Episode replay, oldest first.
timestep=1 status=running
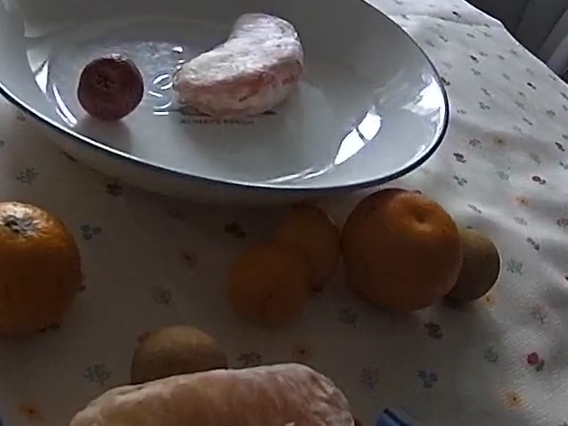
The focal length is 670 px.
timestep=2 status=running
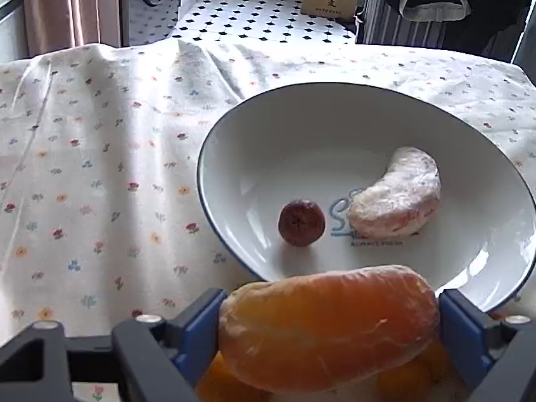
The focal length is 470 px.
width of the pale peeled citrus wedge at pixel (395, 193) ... 4.2 centimetres
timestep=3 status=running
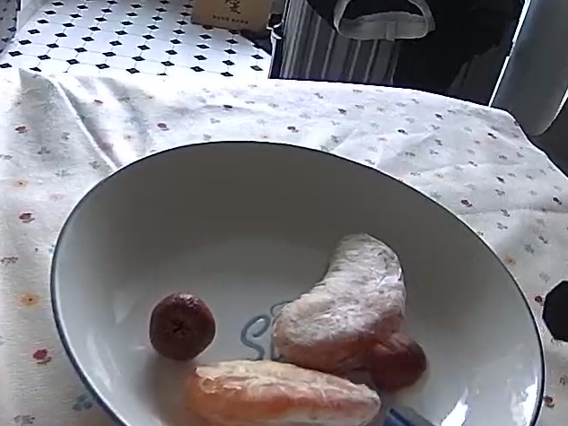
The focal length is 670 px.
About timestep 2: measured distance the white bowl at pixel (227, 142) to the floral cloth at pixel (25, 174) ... 14.6 centimetres
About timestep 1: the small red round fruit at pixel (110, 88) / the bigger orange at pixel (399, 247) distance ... 12.4 centimetres
